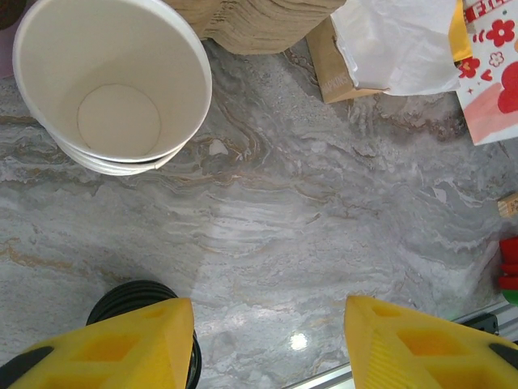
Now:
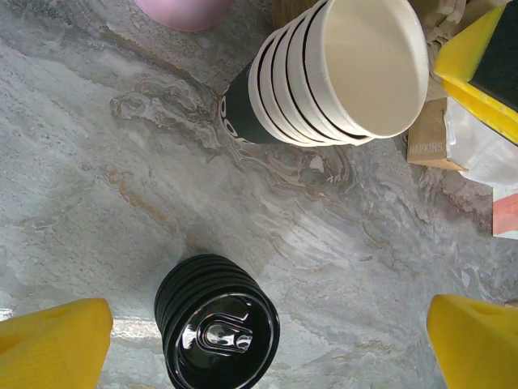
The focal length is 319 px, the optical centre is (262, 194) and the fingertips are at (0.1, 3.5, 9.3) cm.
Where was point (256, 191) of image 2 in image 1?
[159, 202]
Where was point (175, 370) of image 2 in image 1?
out of view
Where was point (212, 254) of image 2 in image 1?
[130, 282]
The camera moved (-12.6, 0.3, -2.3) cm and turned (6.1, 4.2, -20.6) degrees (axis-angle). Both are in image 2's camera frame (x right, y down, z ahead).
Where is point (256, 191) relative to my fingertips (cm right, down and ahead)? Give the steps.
In image 1: (159, 202)
Lens distortion: small
With the camera's turn undone = (159, 202) rotated by (-6.1, -4.2, 20.6) degrees = (131, 194)
Disparity in x = 131 − 256 = -125 px
Pixels from centre = 131 − 262 = -131 px
Depth = (focal length × move right − pixels from centre × move ahead) ÷ disparity = (319 × (-12.6) − (-131) × (-2.3)) ÷ (-125) = (-4019.4 − 301.3) ÷ (-125) = -4320.7 ÷ (-125) = 34.6 cm
Right of the camera = (x − centre x) × depth ÷ focal length = (256 − 262) × 34.6 ÷ 319 = -0.7 cm
Down from the camera = (y − centre y) × depth ÷ focal length = (191 − 194) × 34.6 ÷ 319 = -0.3 cm
From the fingertips = (right, down, depth) − fingertips = (-0.7, -0.3, 34.6) − (0.1, 3.5, 9.3) = (-0.8, -3.8, 25.3) cm
Between the fingers? no
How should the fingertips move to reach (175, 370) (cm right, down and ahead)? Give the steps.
In image 1: out of view, so can't triangulate
Estimated depth ≈ 21.9 cm
Right of the camera ≈ -6.1 cm
Down from the camera ≈ 12.2 cm
From the fingertips = (right, down, depth) − fingertips = (-6.1, 12.2, 21.9) − (0.1, 3.5, 9.3) = (-6.2, 8.7, 12.6) cm
Between the fingers? no
